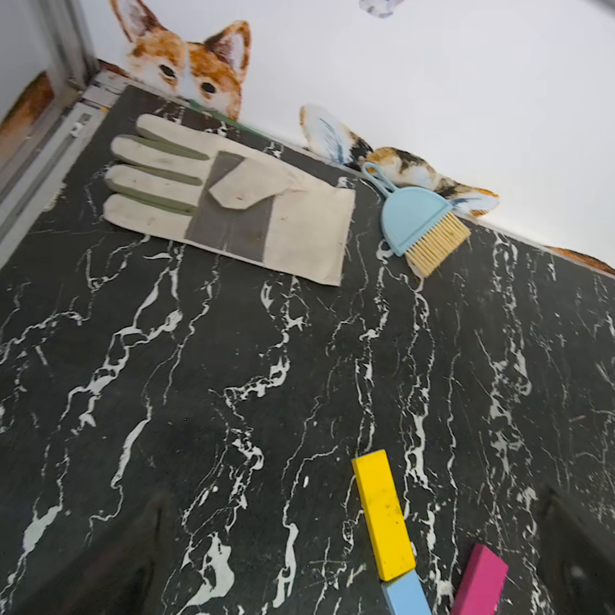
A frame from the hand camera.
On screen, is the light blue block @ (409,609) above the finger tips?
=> no
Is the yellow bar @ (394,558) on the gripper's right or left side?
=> right
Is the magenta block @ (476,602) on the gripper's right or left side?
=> right
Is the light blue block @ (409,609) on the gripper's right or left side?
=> right
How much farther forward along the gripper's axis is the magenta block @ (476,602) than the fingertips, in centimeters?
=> 11.0 cm
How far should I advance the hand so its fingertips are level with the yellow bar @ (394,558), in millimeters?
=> 122 mm
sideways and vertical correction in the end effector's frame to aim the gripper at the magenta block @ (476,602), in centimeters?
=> 10.0 cm to the right / 27.1 cm down
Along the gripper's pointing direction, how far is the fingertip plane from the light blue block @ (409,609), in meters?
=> 0.098 m
